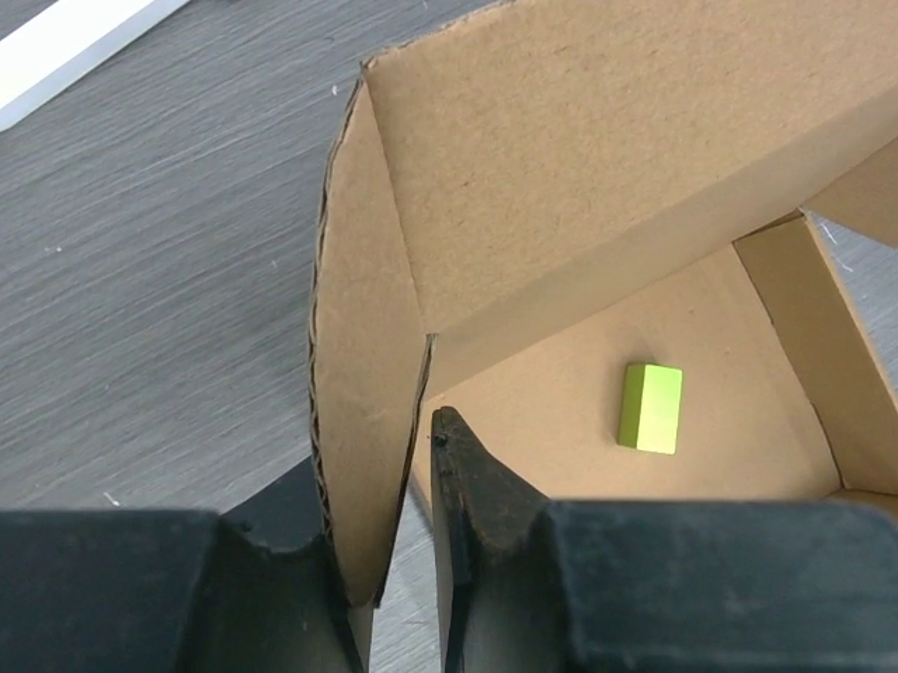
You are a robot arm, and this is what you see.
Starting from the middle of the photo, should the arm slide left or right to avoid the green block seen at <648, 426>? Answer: left
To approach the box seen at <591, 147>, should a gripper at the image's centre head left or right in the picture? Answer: right
